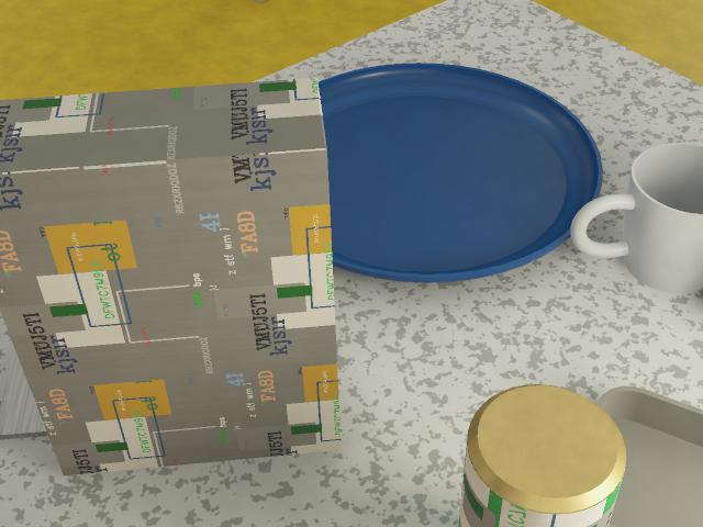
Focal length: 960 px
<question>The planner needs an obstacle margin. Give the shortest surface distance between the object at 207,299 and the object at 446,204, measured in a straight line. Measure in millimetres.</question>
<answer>71 millimetres.</answer>
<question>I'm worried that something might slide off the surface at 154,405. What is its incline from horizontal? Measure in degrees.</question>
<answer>90 degrees.</answer>
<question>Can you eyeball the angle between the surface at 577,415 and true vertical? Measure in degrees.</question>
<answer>90 degrees.</answer>
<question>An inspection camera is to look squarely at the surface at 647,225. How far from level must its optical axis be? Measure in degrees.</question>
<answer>2 degrees.</answer>
